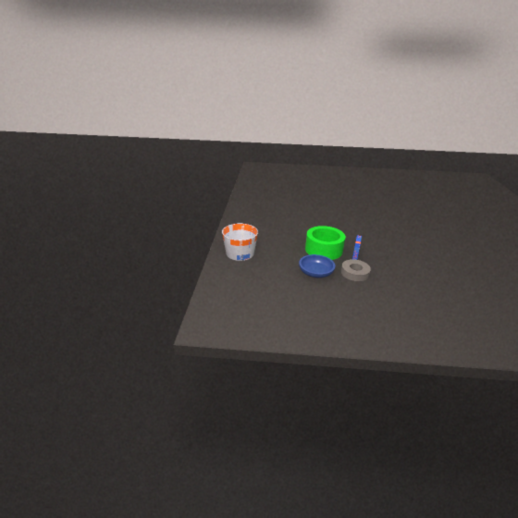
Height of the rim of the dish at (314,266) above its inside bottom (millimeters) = 16
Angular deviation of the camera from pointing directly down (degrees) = 58
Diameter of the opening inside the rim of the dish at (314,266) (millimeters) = 79
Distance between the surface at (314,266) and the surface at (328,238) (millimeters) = 141
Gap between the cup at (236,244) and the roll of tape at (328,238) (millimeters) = 136
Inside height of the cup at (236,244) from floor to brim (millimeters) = 62
